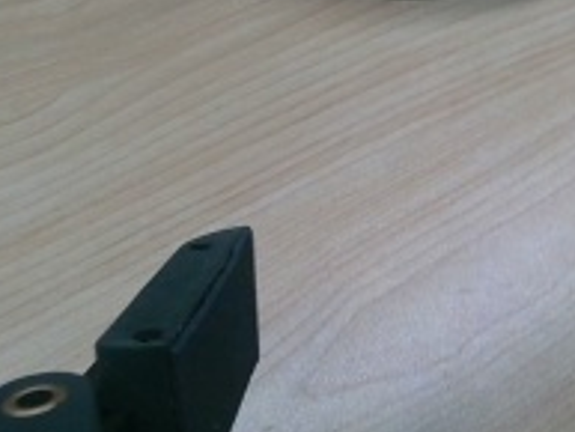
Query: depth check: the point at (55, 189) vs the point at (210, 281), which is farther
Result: the point at (55, 189)
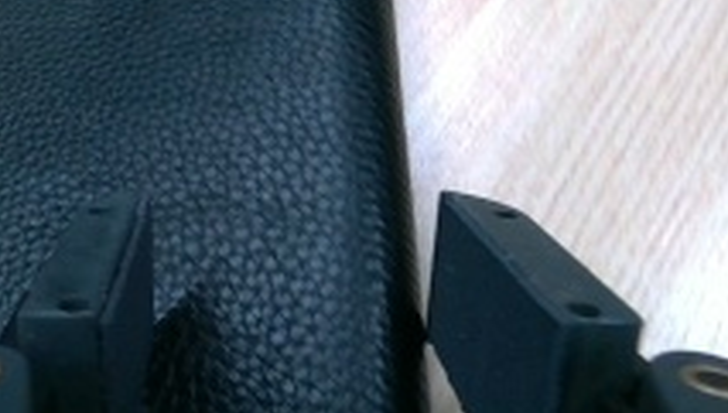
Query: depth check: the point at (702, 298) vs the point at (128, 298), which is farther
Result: the point at (702, 298)
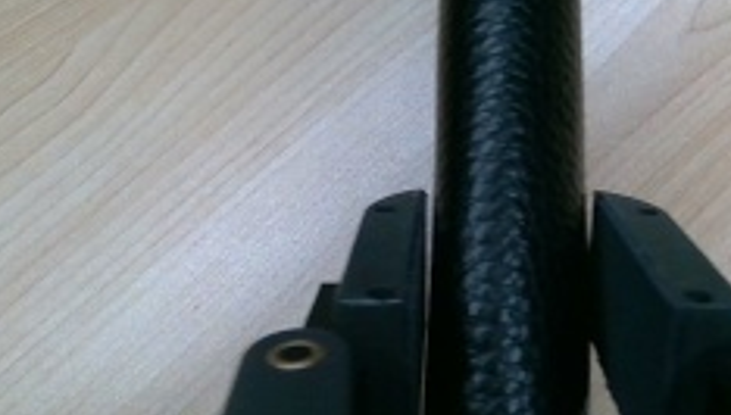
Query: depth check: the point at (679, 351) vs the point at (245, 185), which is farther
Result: the point at (245, 185)
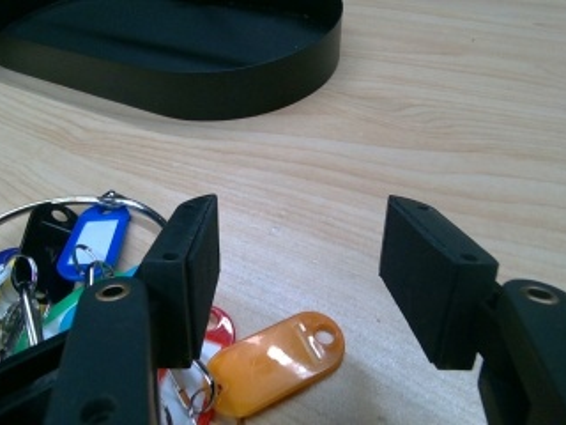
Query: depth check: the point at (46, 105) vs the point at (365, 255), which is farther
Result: the point at (46, 105)
